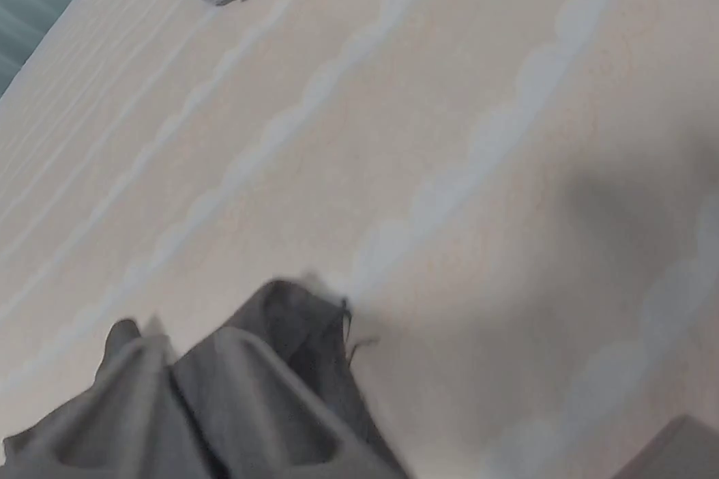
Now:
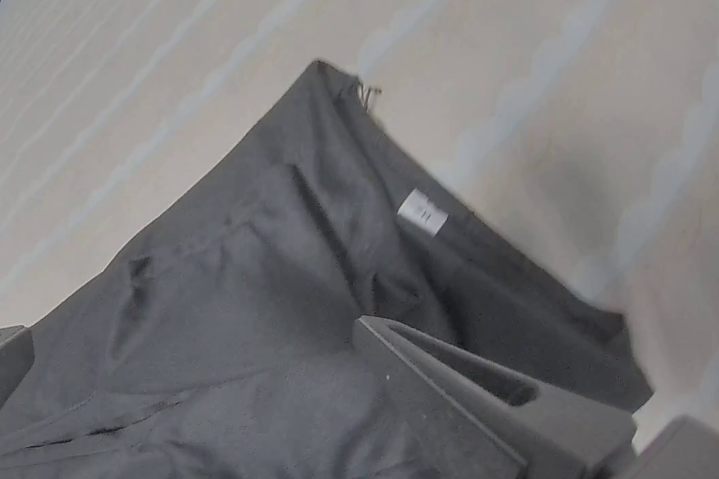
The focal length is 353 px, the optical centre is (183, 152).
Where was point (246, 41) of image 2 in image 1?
[206, 196]
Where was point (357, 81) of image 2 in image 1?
[344, 311]
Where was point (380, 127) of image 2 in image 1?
[367, 407]
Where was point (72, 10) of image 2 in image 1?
[62, 98]
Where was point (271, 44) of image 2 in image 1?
[234, 210]
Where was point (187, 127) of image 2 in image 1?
[130, 308]
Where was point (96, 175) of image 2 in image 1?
[46, 328]
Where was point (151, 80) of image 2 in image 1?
[105, 222]
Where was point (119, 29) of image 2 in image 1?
[90, 137]
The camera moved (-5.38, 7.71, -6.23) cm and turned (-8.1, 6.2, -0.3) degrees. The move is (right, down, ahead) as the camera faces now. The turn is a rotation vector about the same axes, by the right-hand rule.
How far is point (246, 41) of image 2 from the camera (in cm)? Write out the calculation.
Match in image 1: (206, 196)
Lens distortion: small
Without the rotation = (206, 196) rotated by (8.1, -6.2, 0.3) degrees = (168, 146)
Parallax in y = 146 − 41 = 105 px
Pixels from centre = 146 − 152 = -6 px
Depth = (focal length × move down − pixels from centre × move ahead) / parallax = (353 × 7.71 − (-6) × (-6.23)) / 105 = (2721.63 − 37.38) / 105 = 2684.25 / 105 = 25.6 cm
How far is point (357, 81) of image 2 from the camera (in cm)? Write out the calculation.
Match in image 1: (344, 311)
Lens distortion: too large to triangulate
Estimated depth ≈ 18.1 cm
